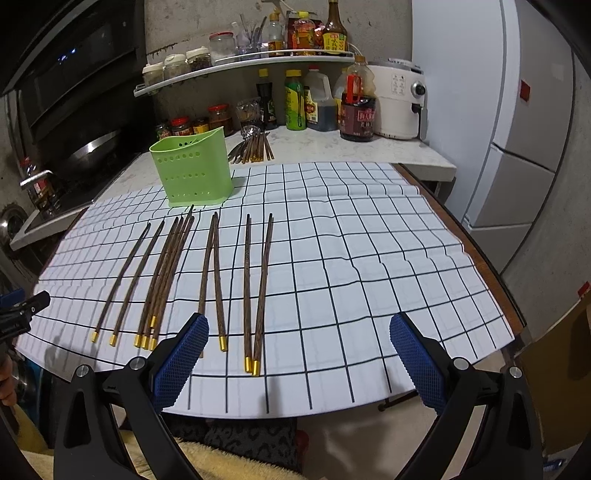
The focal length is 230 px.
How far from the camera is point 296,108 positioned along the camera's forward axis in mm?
705

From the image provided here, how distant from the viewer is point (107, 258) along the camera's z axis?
0.316 meters

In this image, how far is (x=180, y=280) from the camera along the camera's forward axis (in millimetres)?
281

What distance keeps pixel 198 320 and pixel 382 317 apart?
0.201 m

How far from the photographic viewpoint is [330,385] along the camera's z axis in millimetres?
188

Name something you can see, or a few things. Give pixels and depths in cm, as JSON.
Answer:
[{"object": "utensil holder", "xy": [192, 172], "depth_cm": 36.5}, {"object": "gridded mat", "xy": [332, 259], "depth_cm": 30.1}, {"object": "chopsticks", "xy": [216, 273], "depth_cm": 28.4}]

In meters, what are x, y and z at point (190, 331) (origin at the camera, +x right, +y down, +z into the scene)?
(-0.049, 0.035, 0.089)

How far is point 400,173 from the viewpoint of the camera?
49.6 cm

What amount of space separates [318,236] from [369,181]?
0.707 ft

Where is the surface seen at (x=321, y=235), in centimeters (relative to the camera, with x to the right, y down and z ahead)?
(3.3, -2.5, 33.5)

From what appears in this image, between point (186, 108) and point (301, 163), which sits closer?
point (301, 163)

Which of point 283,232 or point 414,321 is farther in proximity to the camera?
point 283,232

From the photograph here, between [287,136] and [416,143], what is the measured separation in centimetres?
47.8

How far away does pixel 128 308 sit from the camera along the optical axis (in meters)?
0.246

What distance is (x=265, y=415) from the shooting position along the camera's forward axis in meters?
0.169

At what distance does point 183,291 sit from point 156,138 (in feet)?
2.884

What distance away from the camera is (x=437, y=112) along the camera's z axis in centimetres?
58.4

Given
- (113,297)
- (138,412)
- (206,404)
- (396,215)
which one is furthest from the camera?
(396,215)
